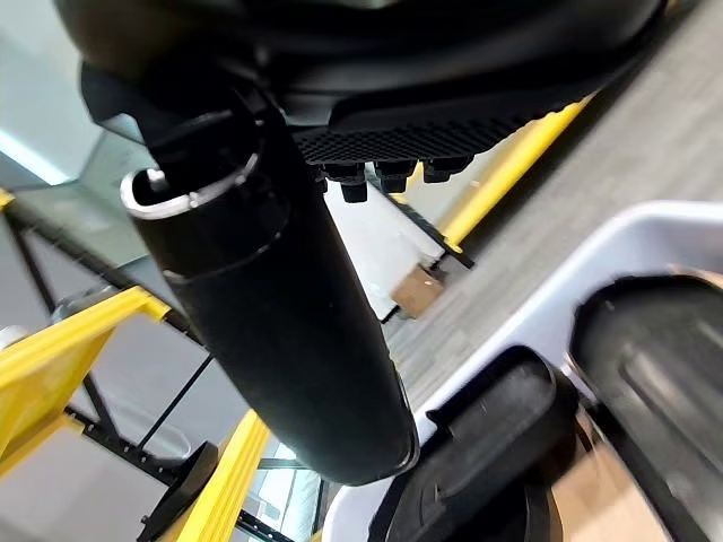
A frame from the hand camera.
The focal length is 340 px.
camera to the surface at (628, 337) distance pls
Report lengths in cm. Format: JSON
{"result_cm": 28.8}
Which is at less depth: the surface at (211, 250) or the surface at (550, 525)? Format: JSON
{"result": "surface at (211, 250)"}
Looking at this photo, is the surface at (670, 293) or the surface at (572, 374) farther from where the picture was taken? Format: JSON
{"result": "surface at (572, 374)"}
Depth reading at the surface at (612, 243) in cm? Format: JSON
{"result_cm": 35.0}
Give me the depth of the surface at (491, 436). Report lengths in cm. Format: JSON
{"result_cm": 33.9}
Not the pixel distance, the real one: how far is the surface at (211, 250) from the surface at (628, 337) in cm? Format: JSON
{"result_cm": 34.5}
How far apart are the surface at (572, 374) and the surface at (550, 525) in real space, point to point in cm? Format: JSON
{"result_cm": 13.7}
